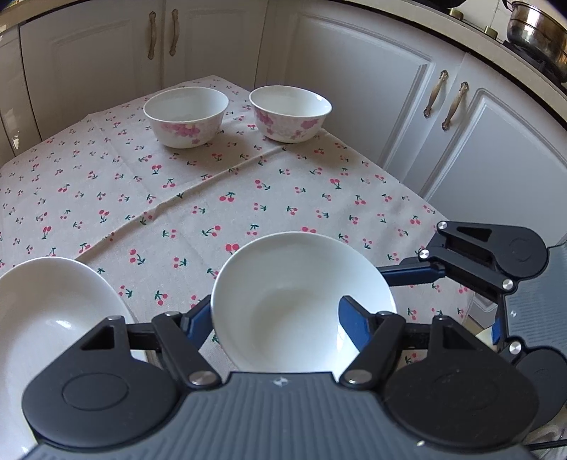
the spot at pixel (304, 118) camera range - 29.2cm.
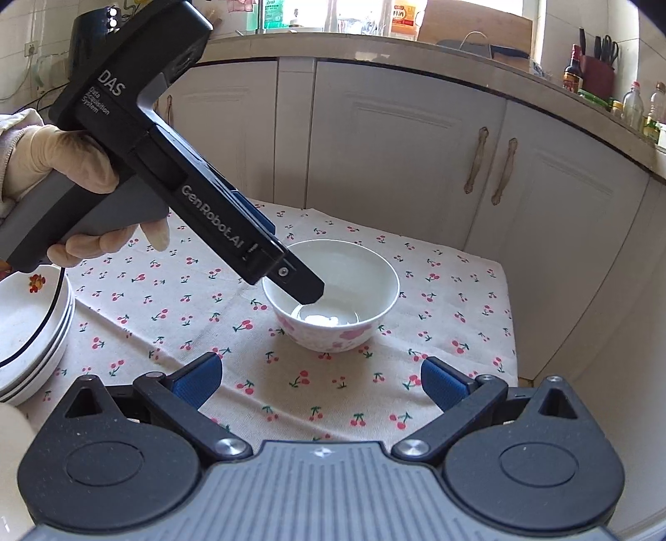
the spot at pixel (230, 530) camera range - 3.2cm.
